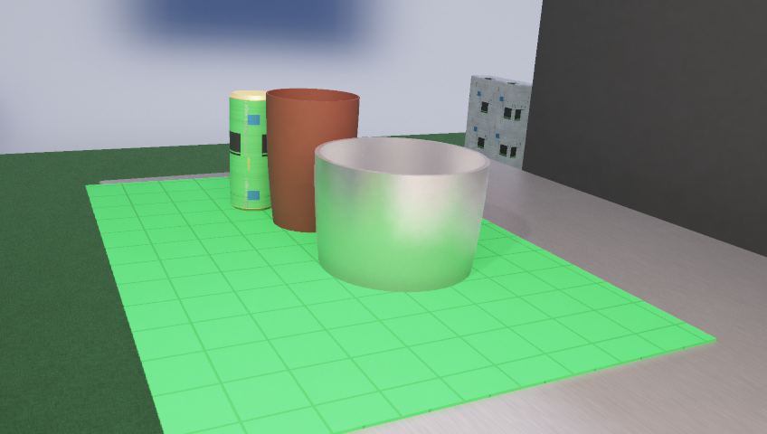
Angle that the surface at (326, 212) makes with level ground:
87°
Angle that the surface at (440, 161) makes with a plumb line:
1°
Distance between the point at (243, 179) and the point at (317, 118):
5.5 inches
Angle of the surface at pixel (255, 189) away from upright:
0°
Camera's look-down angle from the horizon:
17°
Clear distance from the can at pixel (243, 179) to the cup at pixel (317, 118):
0.4 inches
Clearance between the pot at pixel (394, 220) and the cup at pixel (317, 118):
0.6 inches
